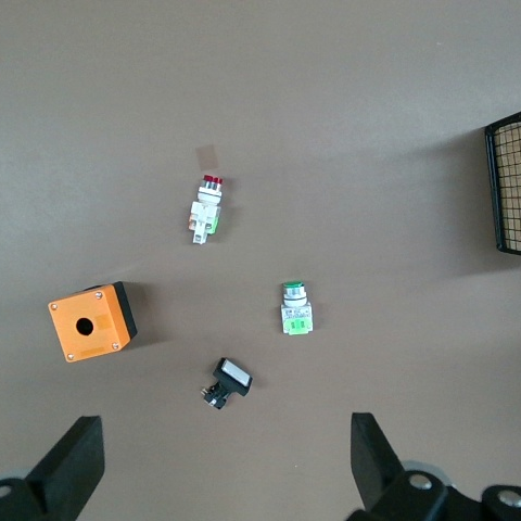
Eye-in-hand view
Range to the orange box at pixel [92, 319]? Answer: 19.4 in, roughly.
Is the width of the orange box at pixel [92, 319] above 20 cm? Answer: no
